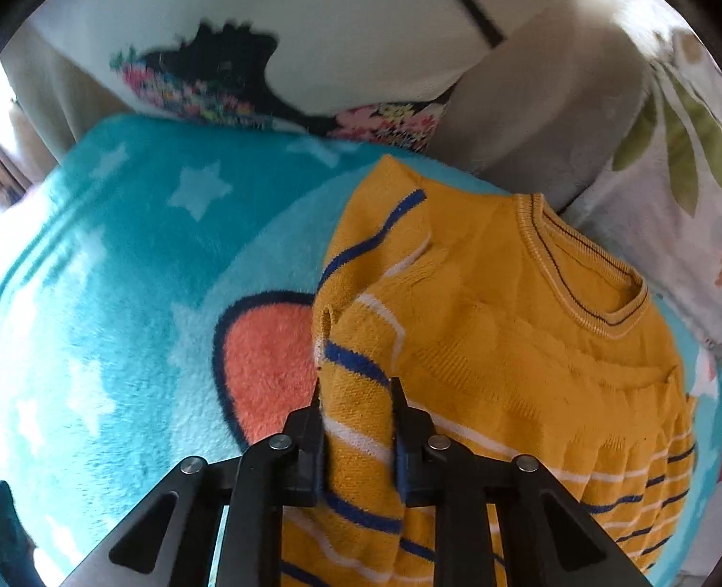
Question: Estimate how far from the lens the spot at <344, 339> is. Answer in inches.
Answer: 3.8 inches

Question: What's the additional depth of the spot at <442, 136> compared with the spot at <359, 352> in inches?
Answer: 5.8 inches

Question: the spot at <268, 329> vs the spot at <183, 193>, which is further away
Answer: The spot at <183, 193>

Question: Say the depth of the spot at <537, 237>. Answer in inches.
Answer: 7.0 inches

